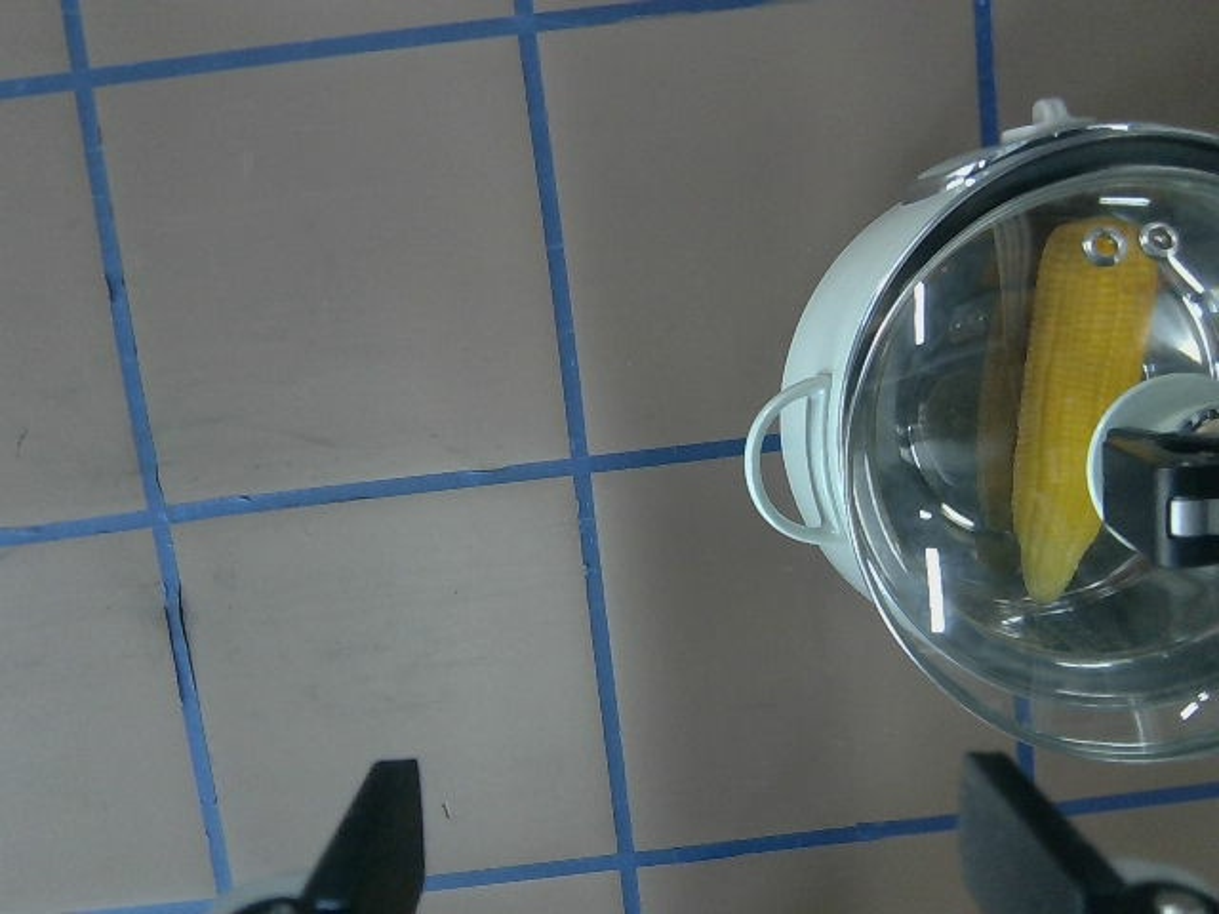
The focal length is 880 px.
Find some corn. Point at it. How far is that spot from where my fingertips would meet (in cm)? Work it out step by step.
Where the fingertips would meet: at (682, 776), depth ≈ 16.0 cm
Corn: at (1069, 419), depth ≈ 40.1 cm
Forward = object depth − fingertip depth = 40.1 − 16.0 = 24.1 cm
Right of the fingertips ≈ 19.4 cm
Down from the fingertips ≈ -7.5 cm
Distance = √(forward² + right² + down²) = √(24.1² + 19.4² + (-7.5)²) = 31.8 cm
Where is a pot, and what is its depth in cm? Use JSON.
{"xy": [812, 410], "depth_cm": 38.4}
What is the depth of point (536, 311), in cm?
48.6
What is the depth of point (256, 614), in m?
0.51
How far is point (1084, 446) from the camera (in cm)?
40.0
